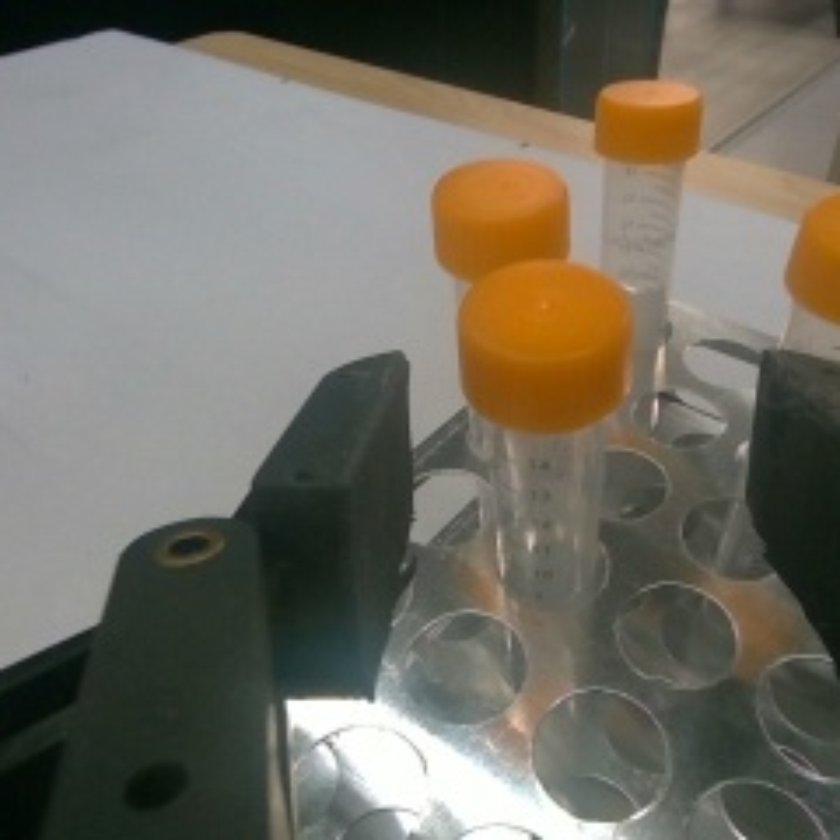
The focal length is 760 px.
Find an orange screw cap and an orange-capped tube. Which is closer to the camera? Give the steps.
Orange screw cap: pixel (498, 201), depth ≈ 11.1 cm
Orange-capped tube: pixel (547, 309), depth ≈ 8.3 cm
Depths: 8.3 < 11.1
Closer: orange-capped tube
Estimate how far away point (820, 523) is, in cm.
8.7
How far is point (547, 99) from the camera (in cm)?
161.9
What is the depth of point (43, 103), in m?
0.486
